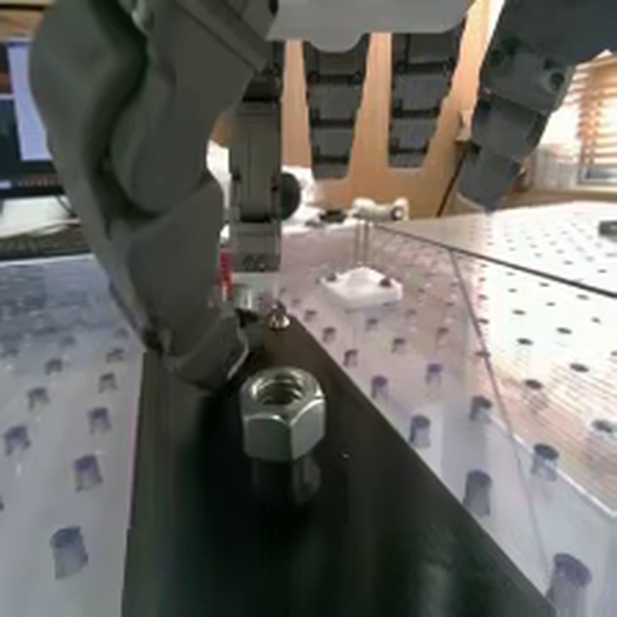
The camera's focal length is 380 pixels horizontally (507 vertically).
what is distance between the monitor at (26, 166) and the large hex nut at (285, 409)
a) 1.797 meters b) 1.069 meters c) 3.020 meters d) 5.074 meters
b
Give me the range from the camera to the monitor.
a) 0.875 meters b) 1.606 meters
a
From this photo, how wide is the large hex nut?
0.017 meters.
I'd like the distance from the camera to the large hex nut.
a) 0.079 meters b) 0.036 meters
a
